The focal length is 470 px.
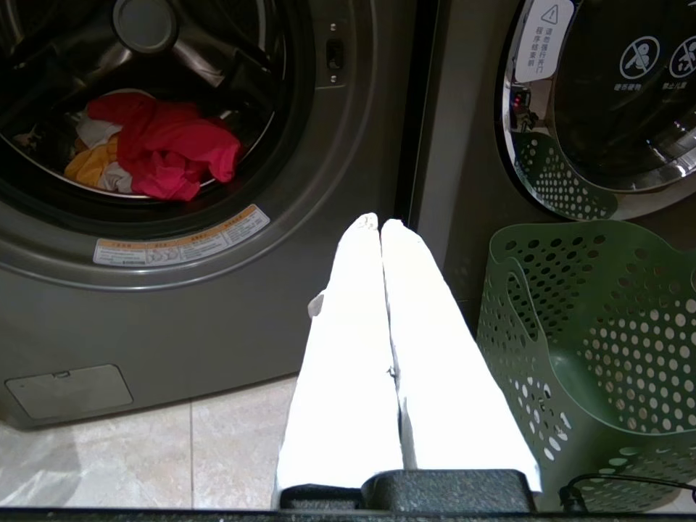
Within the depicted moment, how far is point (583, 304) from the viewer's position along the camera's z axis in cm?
87.3

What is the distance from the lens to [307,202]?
664mm

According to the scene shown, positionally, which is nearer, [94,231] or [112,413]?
[94,231]

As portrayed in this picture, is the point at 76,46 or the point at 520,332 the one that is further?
the point at 76,46

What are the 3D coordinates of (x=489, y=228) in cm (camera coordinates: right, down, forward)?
(22.0, -5.2, 75.1)

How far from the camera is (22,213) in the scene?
1.847ft

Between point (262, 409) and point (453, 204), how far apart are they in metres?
0.478

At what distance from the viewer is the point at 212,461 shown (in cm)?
75.3

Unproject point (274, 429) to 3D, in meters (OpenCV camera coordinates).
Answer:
(-0.128, 0.288, 0.802)

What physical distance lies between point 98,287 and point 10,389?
250mm

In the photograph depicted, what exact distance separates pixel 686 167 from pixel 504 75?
39.0cm

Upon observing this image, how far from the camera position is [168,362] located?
745 mm

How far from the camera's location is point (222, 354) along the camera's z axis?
0.777 m

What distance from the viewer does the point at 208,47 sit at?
3.242 feet

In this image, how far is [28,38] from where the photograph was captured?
0.852 m

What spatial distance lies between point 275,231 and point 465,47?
0.341 metres

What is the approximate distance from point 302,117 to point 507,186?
0.318 meters

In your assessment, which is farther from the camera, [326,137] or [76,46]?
[76,46]

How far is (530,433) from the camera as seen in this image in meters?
0.644

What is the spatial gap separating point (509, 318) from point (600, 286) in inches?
11.34

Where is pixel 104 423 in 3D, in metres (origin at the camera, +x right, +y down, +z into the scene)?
(-0.417, 0.277, 0.789)
